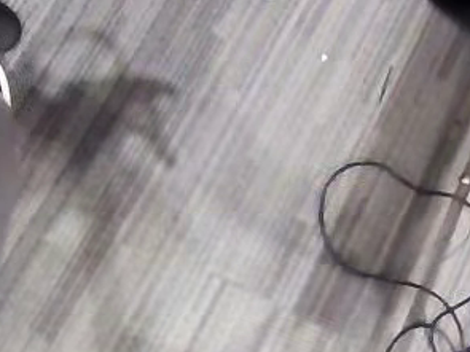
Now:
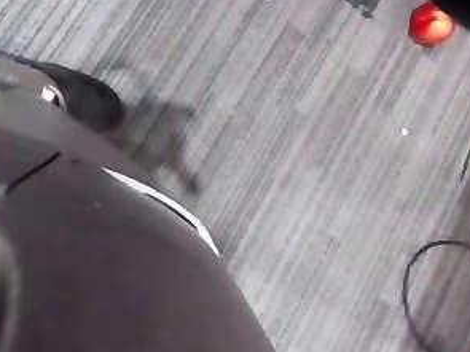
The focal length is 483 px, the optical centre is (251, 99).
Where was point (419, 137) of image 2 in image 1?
[338, 62]
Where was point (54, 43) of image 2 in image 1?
out of view
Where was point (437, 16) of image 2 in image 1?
out of view
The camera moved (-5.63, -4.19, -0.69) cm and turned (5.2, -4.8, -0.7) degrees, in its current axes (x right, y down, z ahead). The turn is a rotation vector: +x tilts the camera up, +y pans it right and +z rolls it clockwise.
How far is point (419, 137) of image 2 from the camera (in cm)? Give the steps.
Same point in image 1: (338, 62)
Lens distortion: small
With the camera's turn undone = (338, 62) rotated by (-5.2, 4.8, 0.7) degrees = (380, 107)
Disparity in x = 380 - 419 = -39 px
Pixels from centre = 380 - 251 = 129 px
Depth = (focal length · move right - pixels from centre · move ahead) / disparity = (483 · (-5.63) - 129 · (-0.69)) / (-39) = (-2719.29 - (-89.01)) / (-39) = -2630.28 / (-39) = 67.4 cm
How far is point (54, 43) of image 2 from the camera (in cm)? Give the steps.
Same point in image 1: out of view, so can't triangulate
Depth ≈ 55.7 cm
